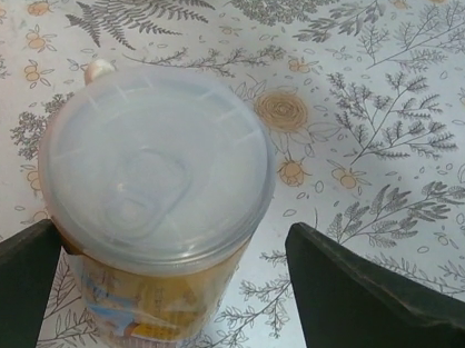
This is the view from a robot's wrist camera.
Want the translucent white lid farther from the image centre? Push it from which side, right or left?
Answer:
Right.
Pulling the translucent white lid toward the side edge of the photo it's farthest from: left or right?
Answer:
Right.
